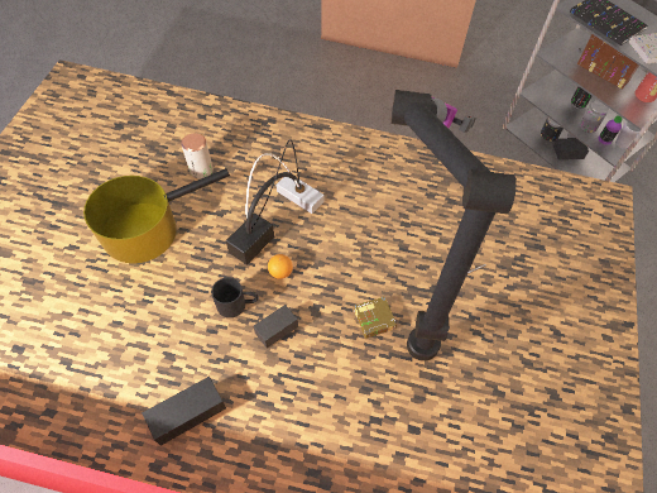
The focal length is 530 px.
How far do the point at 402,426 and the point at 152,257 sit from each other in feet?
2.508

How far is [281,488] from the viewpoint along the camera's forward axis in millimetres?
1113

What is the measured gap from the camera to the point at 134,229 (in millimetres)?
1461

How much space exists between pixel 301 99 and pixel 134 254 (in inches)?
59.68

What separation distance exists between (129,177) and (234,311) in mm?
455

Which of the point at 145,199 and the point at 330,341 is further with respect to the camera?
the point at 145,199

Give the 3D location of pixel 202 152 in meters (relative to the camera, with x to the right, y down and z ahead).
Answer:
(-0.339, -0.253, 1.482)

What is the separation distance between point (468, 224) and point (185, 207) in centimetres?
90.4

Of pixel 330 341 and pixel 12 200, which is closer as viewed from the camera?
pixel 330 341

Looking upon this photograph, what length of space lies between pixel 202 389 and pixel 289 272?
363 millimetres

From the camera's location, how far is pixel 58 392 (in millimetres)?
1221

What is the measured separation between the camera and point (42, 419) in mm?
1188

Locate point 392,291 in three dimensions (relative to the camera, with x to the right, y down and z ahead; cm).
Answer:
(16.7, 11.8, 137.7)

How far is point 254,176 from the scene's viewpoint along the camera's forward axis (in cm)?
157.5

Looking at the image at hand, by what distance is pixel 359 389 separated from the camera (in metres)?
1.232

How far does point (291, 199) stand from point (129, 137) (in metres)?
0.538

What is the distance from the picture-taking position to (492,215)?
82.8 centimetres

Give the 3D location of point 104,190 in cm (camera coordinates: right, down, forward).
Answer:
(-57.5, -14.2, 141.4)

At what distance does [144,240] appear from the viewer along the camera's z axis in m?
1.341

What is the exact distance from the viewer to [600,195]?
1569 mm
